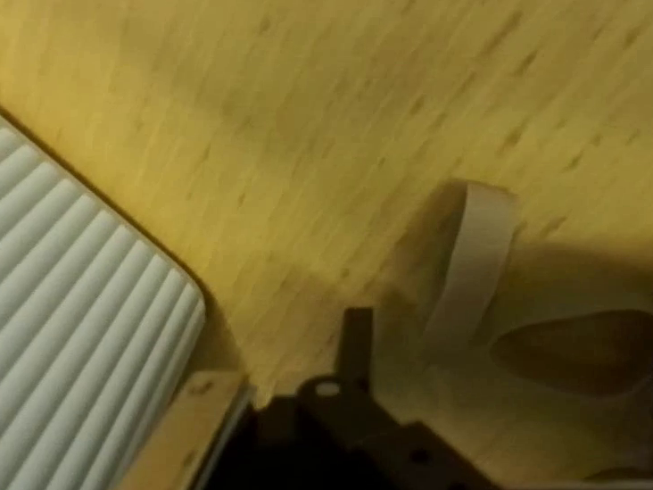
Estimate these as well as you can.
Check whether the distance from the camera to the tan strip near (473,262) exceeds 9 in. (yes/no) No
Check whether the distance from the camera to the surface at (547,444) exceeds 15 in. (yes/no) No
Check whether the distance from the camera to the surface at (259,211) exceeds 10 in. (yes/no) No
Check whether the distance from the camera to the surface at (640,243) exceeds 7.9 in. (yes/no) No
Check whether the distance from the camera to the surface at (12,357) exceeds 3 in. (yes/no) Yes
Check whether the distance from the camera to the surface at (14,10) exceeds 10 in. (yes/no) No
